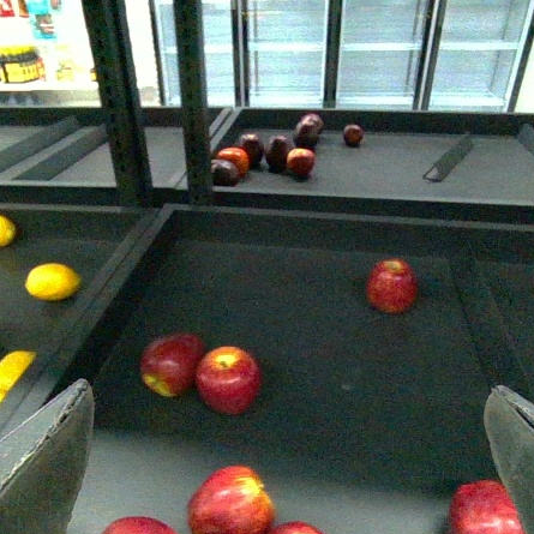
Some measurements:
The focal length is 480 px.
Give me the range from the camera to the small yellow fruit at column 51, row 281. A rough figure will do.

Along the camera's viewing axis, the small yellow fruit at column 51, row 281 is 32 inches out.

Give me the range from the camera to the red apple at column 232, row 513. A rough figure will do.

Along the camera's viewing axis, the red apple at column 232, row 513 is 17 inches out.

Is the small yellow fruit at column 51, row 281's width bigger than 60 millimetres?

yes

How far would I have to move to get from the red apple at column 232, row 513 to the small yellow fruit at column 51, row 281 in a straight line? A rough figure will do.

The 3D distance between the red apple at column 232, row 513 and the small yellow fruit at column 51, row 281 comes to 21 inches.

